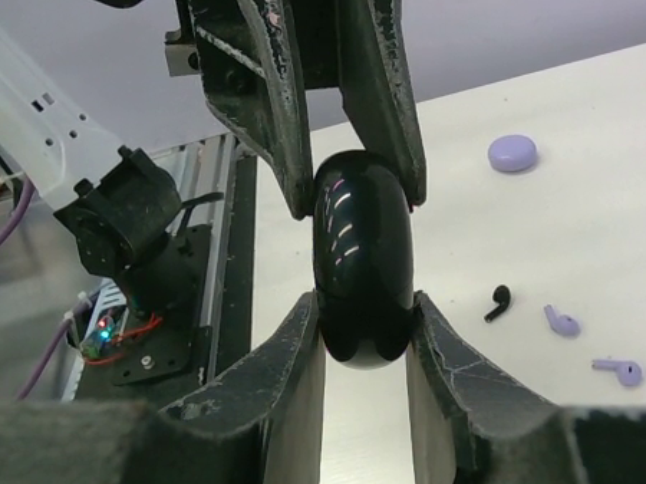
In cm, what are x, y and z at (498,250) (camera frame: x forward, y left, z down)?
(48.3, -15.6, 0.8)

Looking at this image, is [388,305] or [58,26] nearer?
[388,305]

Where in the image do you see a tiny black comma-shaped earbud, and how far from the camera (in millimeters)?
(495,303), 441 millimeters

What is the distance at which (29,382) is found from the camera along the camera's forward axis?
1.689ft

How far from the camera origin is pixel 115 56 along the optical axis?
0.721 m

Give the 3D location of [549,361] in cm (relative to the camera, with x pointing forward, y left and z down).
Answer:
(38.9, -16.3, 8.6)

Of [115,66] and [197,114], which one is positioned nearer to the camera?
[115,66]

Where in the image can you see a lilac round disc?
[514, 152]

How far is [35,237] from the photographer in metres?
0.724

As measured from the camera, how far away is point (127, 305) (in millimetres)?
567

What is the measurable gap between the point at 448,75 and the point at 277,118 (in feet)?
2.243

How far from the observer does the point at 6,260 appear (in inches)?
27.62

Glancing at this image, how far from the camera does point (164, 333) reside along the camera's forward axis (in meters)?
0.509

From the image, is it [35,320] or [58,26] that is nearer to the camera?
[35,320]

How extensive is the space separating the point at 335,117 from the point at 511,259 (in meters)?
0.386

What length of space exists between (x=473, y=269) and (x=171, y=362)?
26.8cm

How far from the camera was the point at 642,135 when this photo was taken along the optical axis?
546 mm

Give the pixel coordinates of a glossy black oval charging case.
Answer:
(361, 231)

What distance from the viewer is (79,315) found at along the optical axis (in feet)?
1.893

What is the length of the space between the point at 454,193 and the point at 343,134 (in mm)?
200
